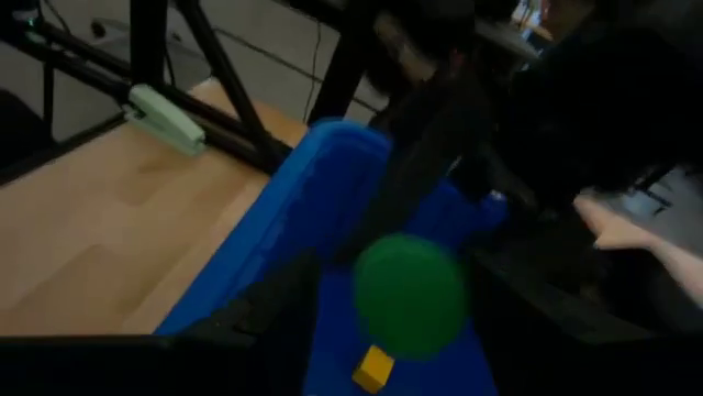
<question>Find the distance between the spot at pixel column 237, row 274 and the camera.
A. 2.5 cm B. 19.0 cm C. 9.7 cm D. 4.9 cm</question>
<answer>B</answer>
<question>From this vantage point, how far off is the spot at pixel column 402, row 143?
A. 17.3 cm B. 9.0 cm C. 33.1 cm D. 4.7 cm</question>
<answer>A</answer>
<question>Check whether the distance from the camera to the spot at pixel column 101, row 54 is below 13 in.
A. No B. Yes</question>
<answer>A</answer>
